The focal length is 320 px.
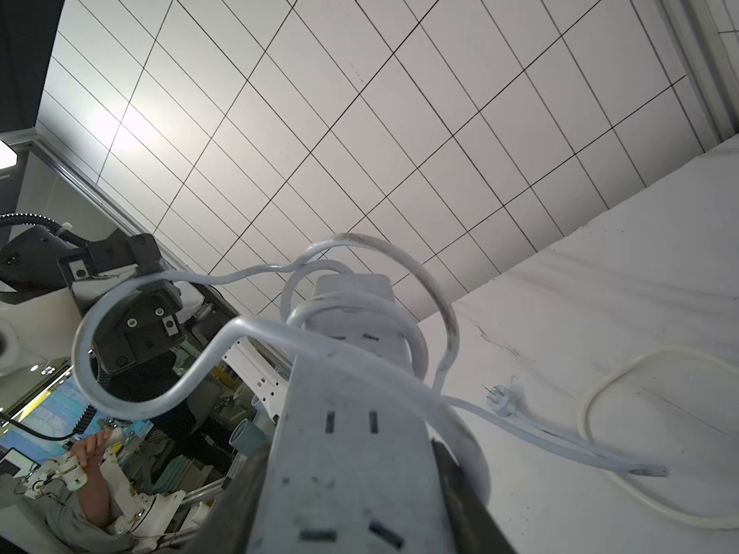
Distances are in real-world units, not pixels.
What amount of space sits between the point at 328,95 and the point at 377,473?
62.8 cm

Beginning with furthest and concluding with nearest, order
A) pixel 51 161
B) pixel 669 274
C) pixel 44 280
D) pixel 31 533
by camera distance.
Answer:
pixel 31 533, pixel 51 161, pixel 669 274, pixel 44 280

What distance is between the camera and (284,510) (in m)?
0.065

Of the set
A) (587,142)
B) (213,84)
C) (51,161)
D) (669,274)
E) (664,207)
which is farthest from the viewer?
(51,161)

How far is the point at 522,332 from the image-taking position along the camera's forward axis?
517 mm

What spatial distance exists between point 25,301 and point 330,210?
20.63 inches

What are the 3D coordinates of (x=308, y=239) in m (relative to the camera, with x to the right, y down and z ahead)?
(-0.148, -0.082, 0.741)

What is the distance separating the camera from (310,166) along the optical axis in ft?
2.142

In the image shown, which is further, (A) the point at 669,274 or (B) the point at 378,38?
(B) the point at 378,38

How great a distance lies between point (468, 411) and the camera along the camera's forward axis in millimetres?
481

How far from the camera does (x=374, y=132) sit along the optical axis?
60.5 centimetres

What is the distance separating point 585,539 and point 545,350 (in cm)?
21.5

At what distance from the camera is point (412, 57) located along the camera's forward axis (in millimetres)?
538

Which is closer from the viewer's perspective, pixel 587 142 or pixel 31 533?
pixel 587 142

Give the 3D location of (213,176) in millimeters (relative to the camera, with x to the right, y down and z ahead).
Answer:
(-354, -212, 694)

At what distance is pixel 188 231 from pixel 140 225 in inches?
5.31

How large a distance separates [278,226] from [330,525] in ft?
2.367

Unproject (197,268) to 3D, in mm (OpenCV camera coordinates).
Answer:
(-470, -22, 830)

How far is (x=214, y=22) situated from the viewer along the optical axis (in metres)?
0.549

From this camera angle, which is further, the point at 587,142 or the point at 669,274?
the point at 587,142

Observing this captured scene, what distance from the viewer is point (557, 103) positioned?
0.542 meters

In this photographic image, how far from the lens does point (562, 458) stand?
14.09 inches

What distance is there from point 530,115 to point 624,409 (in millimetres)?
440
